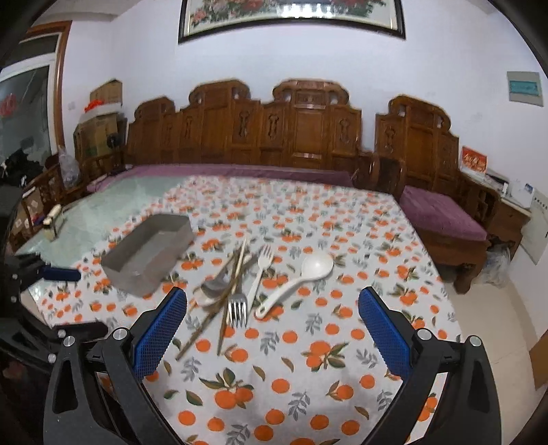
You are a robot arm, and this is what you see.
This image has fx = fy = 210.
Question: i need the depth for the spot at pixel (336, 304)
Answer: 311 mm.

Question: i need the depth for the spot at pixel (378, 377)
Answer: 197 mm.

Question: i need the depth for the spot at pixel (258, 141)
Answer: 1379 mm.

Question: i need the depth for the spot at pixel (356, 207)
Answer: 621 mm.

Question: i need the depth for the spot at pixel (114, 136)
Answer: 1373 mm.

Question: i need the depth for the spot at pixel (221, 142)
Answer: 1439 mm.

